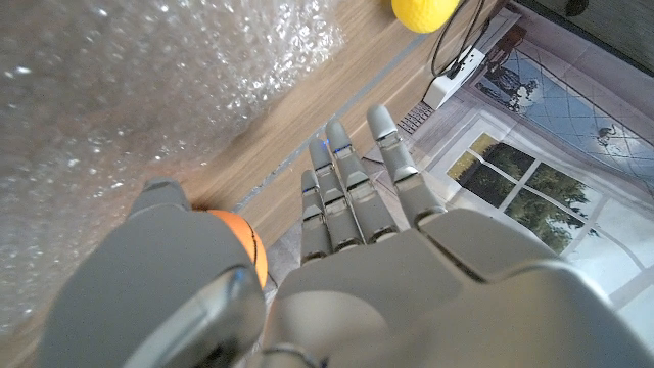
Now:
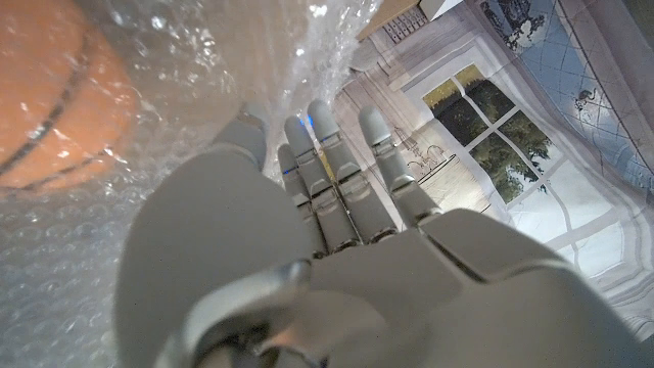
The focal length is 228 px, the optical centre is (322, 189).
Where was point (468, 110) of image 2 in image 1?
[491, 174]
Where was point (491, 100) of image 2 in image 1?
[510, 160]
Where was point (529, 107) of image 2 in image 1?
[551, 156]
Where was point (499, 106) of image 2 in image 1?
[519, 164]
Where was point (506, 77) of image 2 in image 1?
[518, 135]
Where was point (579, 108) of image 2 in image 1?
[605, 144]
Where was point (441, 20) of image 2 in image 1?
[445, 106]
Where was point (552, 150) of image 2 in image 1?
[589, 193]
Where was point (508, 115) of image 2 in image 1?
[531, 169]
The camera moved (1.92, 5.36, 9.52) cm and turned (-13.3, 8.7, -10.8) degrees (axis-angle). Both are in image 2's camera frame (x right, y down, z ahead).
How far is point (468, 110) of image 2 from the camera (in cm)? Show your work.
Match in image 1: (491, 174)
Lens distortion: small, but non-square pixels can throw off triangulation
Depth ~ 45.1 cm
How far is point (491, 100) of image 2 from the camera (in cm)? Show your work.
Match in image 1: (510, 160)
Lens distortion: small, but non-square pixels can throw off triangulation
Depth ~ 46.2 cm
